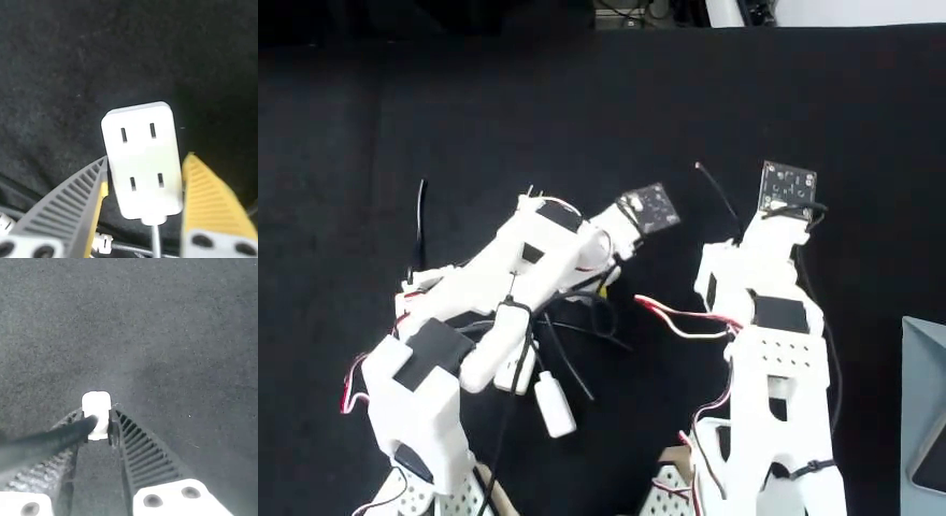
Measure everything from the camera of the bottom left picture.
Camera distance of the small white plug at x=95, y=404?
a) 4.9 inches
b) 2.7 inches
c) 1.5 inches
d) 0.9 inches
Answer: a) 4.9 inches
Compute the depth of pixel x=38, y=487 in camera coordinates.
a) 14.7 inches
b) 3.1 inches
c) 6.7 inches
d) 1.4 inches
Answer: b) 3.1 inches
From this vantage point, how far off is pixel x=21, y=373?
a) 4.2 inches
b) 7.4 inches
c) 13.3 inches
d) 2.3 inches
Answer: b) 7.4 inches
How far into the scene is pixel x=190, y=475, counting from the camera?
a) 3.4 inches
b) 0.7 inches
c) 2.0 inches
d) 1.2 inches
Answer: a) 3.4 inches
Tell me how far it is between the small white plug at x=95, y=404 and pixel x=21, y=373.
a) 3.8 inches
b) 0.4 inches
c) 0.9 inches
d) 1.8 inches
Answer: a) 3.8 inches
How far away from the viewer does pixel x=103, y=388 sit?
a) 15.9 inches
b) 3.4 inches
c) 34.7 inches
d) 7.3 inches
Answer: d) 7.3 inches
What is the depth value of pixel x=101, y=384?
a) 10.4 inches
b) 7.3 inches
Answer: b) 7.3 inches
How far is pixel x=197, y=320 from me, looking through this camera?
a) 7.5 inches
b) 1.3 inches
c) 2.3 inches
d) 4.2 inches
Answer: a) 7.5 inches
